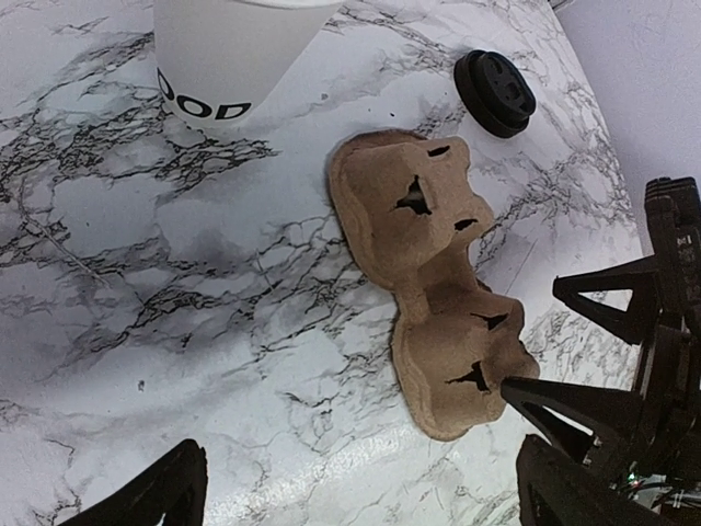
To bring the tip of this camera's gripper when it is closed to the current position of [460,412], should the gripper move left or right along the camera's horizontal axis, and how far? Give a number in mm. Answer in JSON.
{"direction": "right", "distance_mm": 60}

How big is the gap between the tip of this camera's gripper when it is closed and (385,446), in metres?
0.129

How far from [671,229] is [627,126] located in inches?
23.00

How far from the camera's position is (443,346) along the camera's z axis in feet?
0.667

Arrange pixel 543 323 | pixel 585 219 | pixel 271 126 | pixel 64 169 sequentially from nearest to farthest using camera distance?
1. pixel 64 169
2. pixel 271 126
3. pixel 543 323
4. pixel 585 219

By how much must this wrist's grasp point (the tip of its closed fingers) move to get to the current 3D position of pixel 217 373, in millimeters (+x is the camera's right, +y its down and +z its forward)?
(-70, -2, 77)

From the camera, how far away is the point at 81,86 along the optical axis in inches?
5.84

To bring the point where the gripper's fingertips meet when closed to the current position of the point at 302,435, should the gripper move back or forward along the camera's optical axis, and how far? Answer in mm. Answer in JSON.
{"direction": "forward", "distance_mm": 93}

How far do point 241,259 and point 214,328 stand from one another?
1.50 inches

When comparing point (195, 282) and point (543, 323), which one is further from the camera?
point (543, 323)

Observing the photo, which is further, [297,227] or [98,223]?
[297,227]

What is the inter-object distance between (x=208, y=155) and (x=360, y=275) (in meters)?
0.111

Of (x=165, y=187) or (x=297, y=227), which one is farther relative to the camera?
(x=297, y=227)

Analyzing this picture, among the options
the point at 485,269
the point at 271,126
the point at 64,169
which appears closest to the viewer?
the point at 64,169

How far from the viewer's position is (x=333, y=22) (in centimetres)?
23.7

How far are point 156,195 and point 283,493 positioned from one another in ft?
0.562

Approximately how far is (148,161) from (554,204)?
1.170ft

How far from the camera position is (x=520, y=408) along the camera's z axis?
177mm

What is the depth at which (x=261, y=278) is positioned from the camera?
0.188 meters

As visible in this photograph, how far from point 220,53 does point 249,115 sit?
3.14 inches

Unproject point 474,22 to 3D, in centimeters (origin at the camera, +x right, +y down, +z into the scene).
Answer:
(13.0, -27.3, 33.2)

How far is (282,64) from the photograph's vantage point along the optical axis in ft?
0.468

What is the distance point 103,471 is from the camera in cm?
13.3

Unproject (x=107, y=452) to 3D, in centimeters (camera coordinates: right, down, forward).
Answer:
(-12.1, 8.8, 13.6)

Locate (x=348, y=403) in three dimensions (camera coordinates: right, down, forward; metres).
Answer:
(-0.005, 0.076, 0.202)

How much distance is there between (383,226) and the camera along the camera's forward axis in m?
0.203

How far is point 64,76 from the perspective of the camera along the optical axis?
0.469ft
